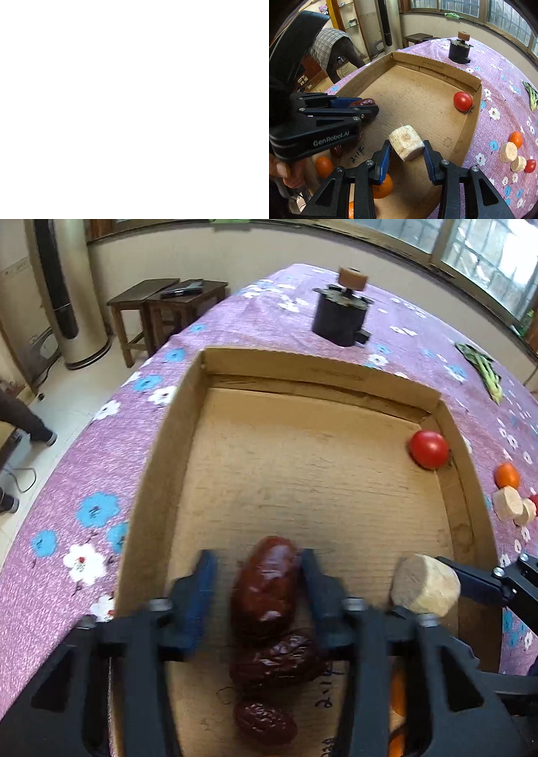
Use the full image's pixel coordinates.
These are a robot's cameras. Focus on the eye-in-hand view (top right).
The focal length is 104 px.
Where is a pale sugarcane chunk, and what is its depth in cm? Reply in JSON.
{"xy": [407, 142], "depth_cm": 9.8}
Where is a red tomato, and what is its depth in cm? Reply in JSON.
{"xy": [462, 101], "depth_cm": 13.7}
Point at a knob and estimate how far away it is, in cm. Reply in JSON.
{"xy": [464, 36], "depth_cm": 17.5}
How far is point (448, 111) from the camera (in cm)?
15.5
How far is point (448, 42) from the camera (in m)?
0.301
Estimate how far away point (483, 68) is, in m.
0.219
